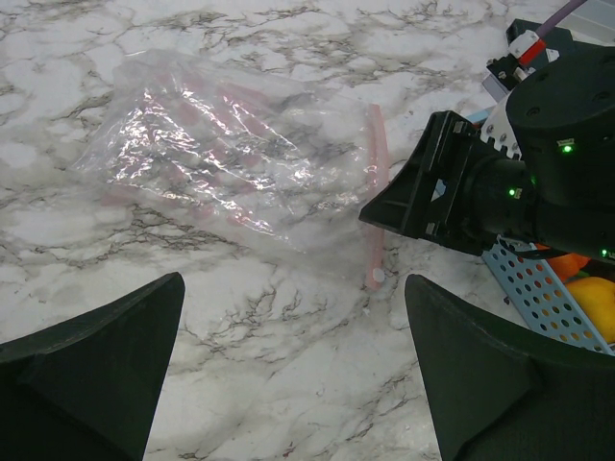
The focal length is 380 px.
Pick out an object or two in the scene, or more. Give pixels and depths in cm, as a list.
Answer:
- bag [279,182]: 44.6 cm

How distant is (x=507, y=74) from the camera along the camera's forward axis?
28.8cm

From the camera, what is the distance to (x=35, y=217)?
0.384 m

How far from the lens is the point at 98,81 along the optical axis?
45.9cm

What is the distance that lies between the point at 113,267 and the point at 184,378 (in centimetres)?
13.3

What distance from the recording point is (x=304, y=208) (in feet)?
1.439

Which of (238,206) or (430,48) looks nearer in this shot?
(238,206)

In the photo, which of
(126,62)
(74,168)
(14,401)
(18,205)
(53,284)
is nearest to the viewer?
(14,401)

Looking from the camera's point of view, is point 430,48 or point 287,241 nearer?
point 287,241

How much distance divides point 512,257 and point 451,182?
17.4cm

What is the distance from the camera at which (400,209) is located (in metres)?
0.324

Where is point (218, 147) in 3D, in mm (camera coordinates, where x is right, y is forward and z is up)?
(-110, 451, 105)

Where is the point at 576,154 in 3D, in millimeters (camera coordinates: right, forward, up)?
(128, 180, 39)

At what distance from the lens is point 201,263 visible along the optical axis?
39.4 centimetres

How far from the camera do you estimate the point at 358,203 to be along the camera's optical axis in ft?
1.487

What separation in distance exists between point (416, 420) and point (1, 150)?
1.712 ft

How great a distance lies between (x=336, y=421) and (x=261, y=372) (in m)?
0.085

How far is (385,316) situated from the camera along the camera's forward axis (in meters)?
0.405
